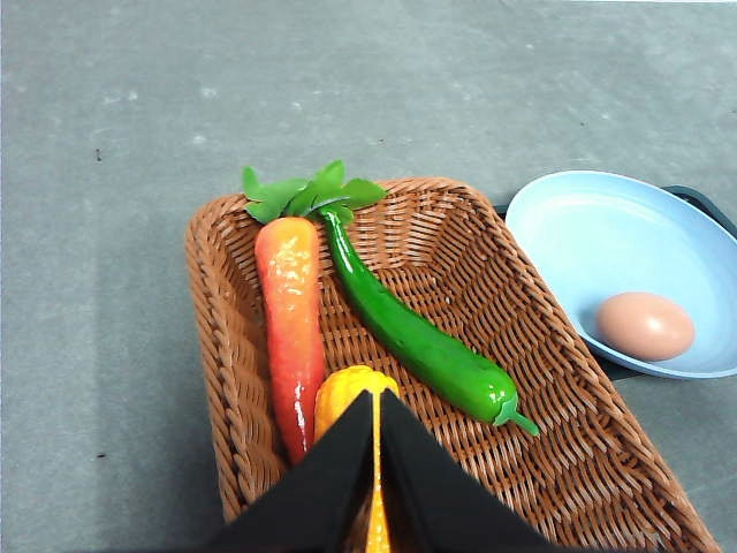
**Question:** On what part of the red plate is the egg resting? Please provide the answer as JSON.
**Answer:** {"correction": "The plate is light blue, not red.", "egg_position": "near the edge of the plate closest to the camera"}

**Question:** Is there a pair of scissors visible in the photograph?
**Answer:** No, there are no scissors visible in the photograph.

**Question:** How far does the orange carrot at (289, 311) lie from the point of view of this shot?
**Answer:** 28.8 centimetres

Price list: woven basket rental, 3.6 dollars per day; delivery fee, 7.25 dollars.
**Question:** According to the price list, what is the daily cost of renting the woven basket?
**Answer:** 3.6 dollars per day

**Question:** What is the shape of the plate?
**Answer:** Round

